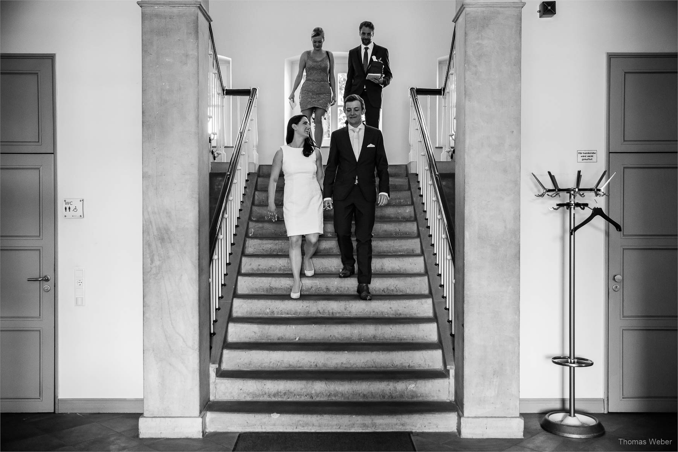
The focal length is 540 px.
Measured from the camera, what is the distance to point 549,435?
158 inches

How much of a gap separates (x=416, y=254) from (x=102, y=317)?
290 centimetres

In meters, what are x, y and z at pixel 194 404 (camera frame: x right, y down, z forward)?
(-1.03, 1.28, 3.90)

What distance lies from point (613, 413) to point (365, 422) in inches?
87.9

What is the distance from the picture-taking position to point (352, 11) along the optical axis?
27.8 feet

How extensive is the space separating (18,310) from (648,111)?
5677 mm

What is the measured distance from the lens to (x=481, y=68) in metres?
3.85

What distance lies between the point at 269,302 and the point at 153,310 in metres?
1.17

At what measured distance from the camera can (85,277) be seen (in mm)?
4629

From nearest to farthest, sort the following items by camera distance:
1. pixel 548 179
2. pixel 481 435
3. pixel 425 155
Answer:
pixel 481 435 < pixel 548 179 < pixel 425 155

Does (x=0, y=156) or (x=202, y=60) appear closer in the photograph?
(x=202, y=60)

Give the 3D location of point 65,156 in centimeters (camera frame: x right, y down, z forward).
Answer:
(-234, -60, 465)

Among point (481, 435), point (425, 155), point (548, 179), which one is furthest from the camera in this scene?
point (425, 155)

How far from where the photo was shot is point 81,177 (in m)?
4.64

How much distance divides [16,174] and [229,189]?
182 centimetres

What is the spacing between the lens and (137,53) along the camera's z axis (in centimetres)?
462

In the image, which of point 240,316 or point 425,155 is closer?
point 240,316

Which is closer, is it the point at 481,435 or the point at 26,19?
the point at 481,435

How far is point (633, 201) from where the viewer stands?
15.4ft

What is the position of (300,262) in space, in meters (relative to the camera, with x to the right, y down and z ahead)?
(-0.34, 0.32, 4.78)

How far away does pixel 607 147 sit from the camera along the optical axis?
4.63 m

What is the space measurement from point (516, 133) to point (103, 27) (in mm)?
3507

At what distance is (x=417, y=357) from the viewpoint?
4.39m
